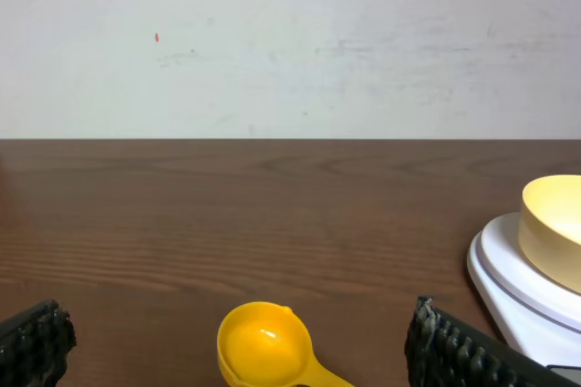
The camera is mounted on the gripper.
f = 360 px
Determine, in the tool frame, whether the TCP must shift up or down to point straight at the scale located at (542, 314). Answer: Down.
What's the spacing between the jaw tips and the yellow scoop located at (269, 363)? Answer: 6.8 inches.
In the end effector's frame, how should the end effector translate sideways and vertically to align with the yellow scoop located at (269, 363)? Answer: Right 0.8 inches, down 5.4 inches.
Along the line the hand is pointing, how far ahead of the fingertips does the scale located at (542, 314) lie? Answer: 4.8 inches.
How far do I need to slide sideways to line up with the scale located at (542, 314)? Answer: Right 8.5 inches.
